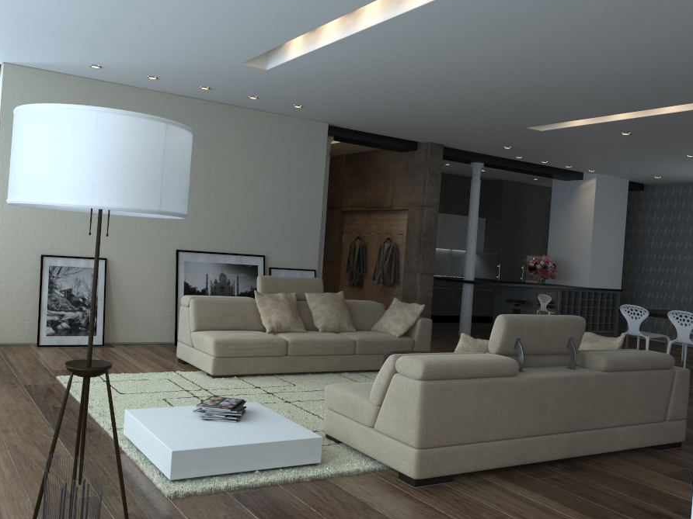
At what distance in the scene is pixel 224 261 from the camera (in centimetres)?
860

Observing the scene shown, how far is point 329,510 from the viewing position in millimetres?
3379

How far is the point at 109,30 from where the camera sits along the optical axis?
19.0ft

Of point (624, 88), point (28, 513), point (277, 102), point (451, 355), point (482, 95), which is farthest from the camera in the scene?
point (277, 102)

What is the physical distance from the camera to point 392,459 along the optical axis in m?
3.95

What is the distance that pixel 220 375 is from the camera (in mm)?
6327

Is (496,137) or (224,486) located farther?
(496,137)

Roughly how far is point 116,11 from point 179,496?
12.3ft

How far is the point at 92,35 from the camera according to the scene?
597cm

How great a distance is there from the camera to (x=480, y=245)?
48.0 ft

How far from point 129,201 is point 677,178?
12.0 meters

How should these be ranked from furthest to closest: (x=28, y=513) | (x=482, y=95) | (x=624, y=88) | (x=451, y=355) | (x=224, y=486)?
(x=482, y=95) > (x=624, y=88) > (x=451, y=355) > (x=224, y=486) > (x=28, y=513)

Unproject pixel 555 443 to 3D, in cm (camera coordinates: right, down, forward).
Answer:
(132, 116, 439)

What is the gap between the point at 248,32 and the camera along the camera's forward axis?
5599 millimetres

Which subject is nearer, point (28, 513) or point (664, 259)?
point (28, 513)

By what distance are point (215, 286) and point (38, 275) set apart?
6.67 ft

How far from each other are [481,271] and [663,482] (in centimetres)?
1055

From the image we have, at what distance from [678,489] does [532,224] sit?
36.3 feet

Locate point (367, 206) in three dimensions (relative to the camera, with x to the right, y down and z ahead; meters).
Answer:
(0.35, -0.89, 11.62)

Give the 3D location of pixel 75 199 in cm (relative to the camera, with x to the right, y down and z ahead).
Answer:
(-98, -22, 246)

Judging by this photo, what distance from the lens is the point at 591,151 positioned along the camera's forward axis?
10.2m

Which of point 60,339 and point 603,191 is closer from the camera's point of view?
point 60,339

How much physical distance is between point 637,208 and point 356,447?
1128cm
